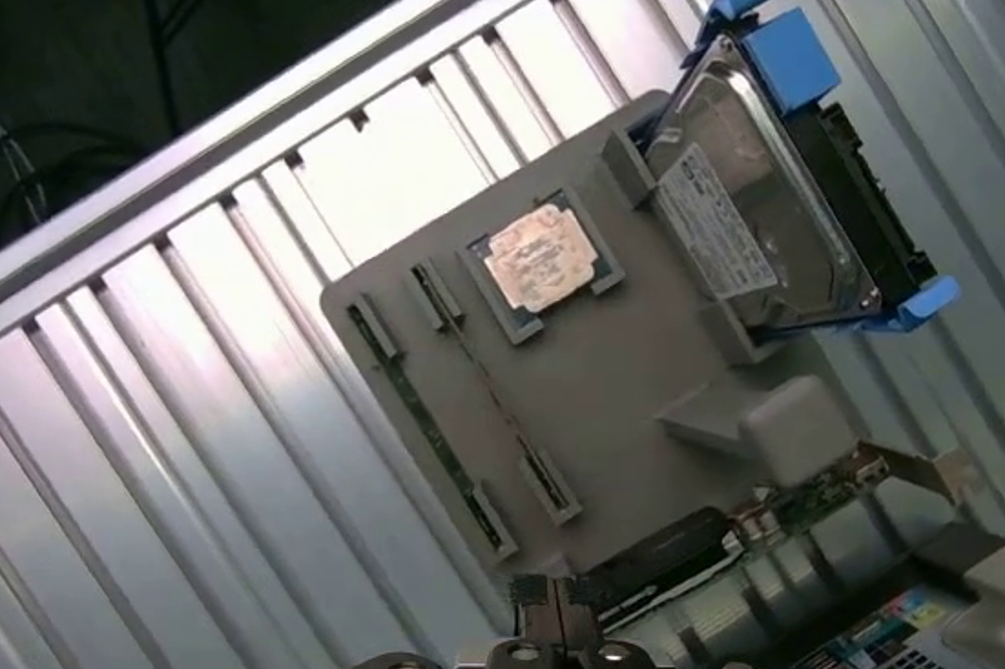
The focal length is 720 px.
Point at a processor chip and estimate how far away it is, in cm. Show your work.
Position in the image: (540, 263)
Endpoints: (496, 285), (584, 233)
Apparent span = sqrt((584 - 496)^2 + (285 - 233)^2) = 102 px
True span: about 5.0 cm
Depth = focal length * true span / apparent span = 720 * 5.0 / 102 = 35.3 cm
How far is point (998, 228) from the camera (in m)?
0.38
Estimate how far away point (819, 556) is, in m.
0.38
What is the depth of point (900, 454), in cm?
26.8
